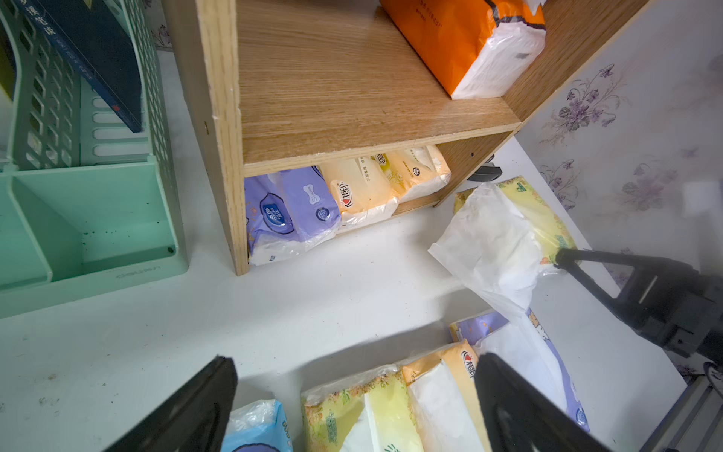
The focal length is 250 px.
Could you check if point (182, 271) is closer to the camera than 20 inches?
Yes
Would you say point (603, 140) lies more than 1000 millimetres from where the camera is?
No
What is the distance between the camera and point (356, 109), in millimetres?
198 millimetres
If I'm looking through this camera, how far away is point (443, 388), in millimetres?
243 millimetres
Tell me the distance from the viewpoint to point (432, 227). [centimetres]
40.9 centimetres
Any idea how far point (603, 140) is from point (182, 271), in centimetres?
82.1 centimetres
